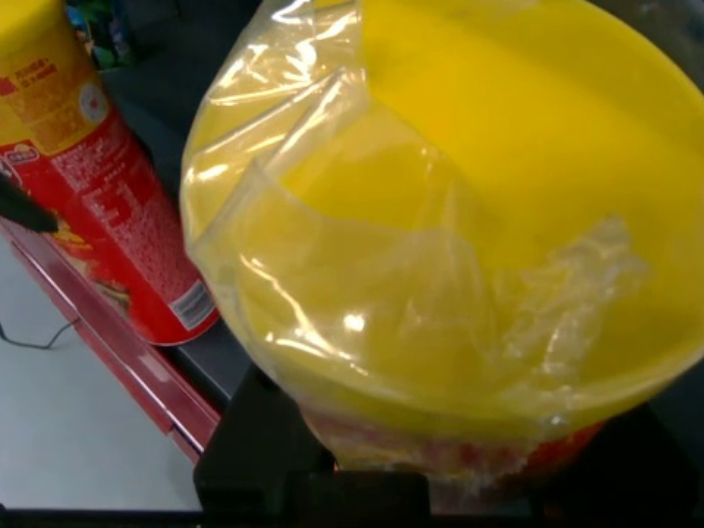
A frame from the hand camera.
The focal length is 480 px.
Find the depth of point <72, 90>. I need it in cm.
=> 17.8cm
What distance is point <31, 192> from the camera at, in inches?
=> 7.6in
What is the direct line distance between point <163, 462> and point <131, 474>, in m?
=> 0.075m
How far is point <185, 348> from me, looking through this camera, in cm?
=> 32.2cm
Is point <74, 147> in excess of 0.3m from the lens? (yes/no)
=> No
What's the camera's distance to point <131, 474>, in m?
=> 1.133m
